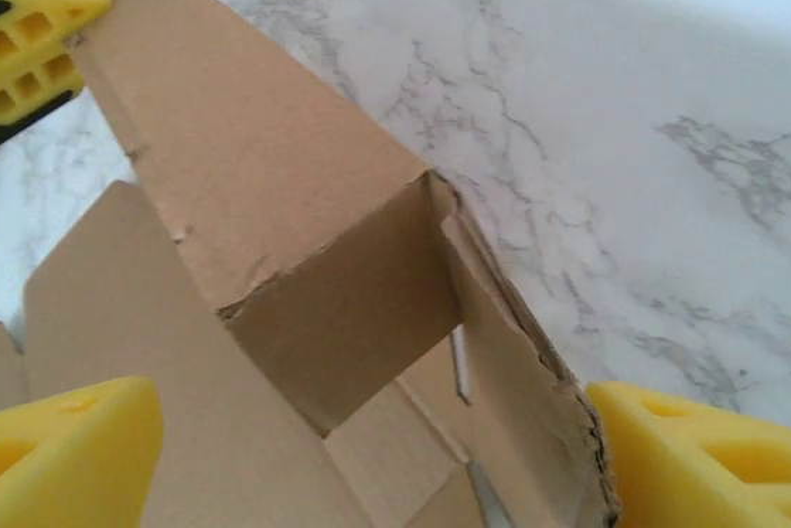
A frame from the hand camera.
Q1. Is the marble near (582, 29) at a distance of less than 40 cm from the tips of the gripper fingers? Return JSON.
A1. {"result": true}

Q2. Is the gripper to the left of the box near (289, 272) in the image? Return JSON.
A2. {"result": false}

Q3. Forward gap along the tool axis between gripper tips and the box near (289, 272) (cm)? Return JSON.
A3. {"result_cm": 1.4}

